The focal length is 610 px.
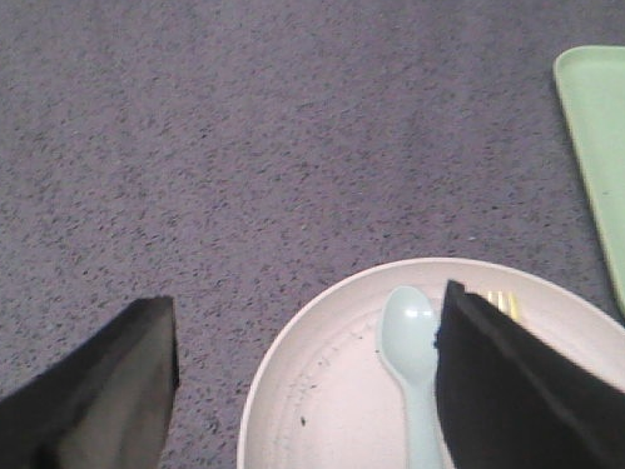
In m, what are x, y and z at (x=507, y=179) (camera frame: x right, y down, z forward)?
(0.127, -0.036, 0.403)

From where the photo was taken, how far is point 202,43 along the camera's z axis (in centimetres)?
51.0

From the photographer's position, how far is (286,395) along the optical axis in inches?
11.92

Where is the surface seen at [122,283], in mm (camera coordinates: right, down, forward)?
(-110, 28, 356)

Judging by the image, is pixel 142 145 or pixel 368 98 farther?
pixel 368 98

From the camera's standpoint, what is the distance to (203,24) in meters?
0.528

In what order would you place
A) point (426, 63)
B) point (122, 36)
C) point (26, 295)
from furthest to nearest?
1. point (122, 36)
2. point (426, 63)
3. point (26, 295)

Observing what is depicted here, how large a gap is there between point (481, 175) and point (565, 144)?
0.223ft

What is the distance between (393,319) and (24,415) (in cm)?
26.2

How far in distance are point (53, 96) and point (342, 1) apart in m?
0.264

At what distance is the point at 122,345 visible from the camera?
94 mm

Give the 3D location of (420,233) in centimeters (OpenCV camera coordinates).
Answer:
(6.6, -0.1, 37.7)

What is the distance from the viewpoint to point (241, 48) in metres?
0.503

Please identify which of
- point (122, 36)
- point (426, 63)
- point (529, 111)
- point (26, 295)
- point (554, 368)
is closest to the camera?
point (554, 368)

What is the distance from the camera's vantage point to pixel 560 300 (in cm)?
31.7

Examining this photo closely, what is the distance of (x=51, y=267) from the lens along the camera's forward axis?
14.33 inches

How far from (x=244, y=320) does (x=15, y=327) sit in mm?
125

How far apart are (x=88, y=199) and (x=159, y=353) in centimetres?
31.8

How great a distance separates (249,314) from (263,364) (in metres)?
0.054

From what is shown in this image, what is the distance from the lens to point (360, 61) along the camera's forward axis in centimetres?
48.9

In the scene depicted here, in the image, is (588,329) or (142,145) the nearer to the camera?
(588,329)

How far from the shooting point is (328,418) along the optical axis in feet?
1.001

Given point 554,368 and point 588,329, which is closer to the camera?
point 554,368
